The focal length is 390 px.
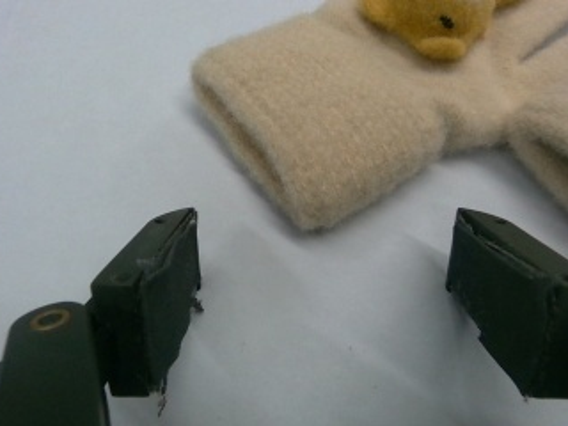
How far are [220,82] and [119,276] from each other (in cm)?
7.4

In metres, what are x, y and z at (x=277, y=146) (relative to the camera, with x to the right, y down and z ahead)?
(-0.002, -0.018, 0.105)

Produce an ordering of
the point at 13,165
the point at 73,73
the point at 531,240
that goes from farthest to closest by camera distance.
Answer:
the point at 73,73
the point at 13,165
the point at 531,240

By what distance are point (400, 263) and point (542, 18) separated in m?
0.111

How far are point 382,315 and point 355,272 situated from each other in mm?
13

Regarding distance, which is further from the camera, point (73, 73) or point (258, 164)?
point (73, 73)

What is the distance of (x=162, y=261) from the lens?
6.9 cm

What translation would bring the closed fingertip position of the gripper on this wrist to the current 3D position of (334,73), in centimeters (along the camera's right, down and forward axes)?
(0.4, -4.9, 0.5)

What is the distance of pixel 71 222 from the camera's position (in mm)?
117

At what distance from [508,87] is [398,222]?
62 mm

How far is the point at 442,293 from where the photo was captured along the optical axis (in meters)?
0.103

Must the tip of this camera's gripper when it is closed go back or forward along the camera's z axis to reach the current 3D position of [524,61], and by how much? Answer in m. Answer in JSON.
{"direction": "forward", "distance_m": 0.021}

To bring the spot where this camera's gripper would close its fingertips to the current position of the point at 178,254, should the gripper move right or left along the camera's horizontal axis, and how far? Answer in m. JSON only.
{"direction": "left", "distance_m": 0.032}

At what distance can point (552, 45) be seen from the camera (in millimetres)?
135

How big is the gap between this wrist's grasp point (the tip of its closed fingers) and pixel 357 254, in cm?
1.1

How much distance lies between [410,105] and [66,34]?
14.3 centimetres

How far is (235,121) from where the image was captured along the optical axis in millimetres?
118

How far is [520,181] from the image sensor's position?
121mm

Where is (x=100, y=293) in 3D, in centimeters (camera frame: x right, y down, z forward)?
(-2.9, 1.3, 6.1)

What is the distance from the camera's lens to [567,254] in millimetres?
109

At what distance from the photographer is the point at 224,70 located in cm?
11.8

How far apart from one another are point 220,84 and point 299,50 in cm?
2.8

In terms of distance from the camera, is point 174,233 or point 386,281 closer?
point 174,233

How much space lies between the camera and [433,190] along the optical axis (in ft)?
0.392

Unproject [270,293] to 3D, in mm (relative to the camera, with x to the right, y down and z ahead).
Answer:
(-3, 22, 104)

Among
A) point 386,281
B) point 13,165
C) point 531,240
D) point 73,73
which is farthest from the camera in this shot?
point 73,73
